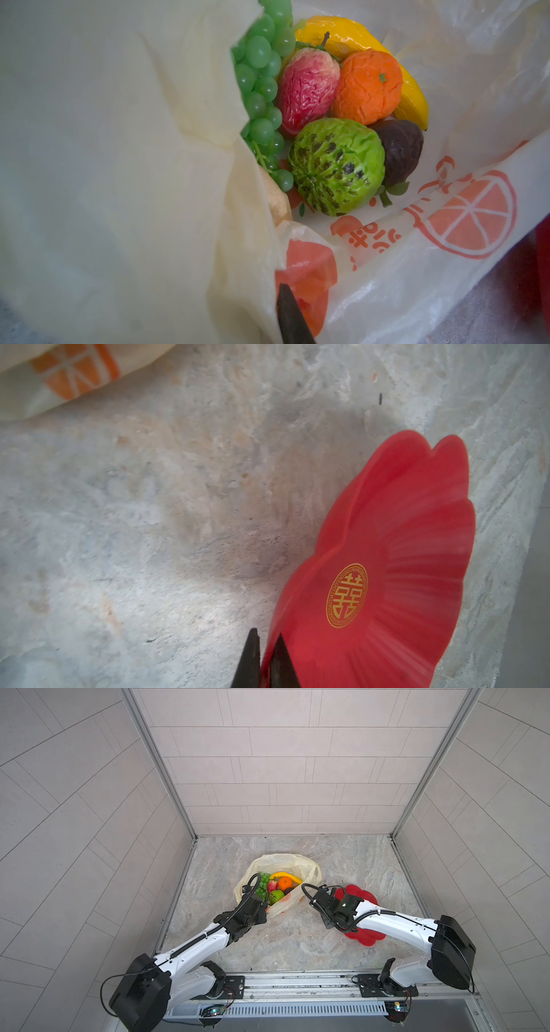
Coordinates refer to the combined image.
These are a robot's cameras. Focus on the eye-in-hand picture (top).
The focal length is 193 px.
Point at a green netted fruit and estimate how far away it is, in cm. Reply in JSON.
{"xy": [336, 166], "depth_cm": 13.7}
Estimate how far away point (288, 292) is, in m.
0.079
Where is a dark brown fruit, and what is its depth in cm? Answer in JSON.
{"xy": [401, 152], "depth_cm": 15.2}
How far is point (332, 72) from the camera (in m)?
0.153
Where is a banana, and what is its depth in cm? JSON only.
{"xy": [342, 36], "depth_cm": 17.3}
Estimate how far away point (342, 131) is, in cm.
13.9
